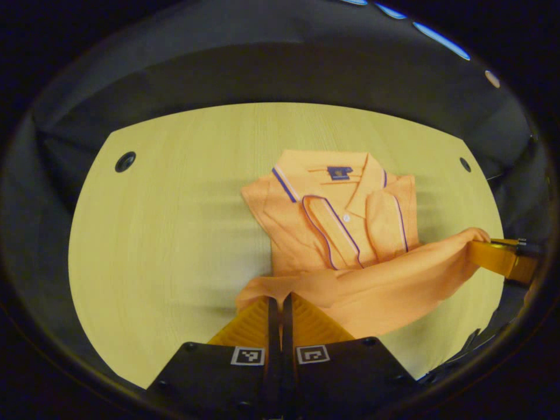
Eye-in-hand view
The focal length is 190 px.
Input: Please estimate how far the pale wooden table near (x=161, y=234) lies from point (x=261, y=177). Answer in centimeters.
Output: Roughly 20.4 cm in a straight line.
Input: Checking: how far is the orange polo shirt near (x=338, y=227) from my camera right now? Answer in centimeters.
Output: Estimated at 25.7 cm.
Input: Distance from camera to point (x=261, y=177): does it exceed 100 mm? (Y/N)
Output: Y.
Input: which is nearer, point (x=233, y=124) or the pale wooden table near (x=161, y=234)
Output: That would be the pale wooden table near (x=161, y=234).
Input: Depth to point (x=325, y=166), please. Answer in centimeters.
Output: I'd estimate 32.0 cm.
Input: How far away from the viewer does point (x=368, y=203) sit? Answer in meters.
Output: About 0.274 m from the camera.
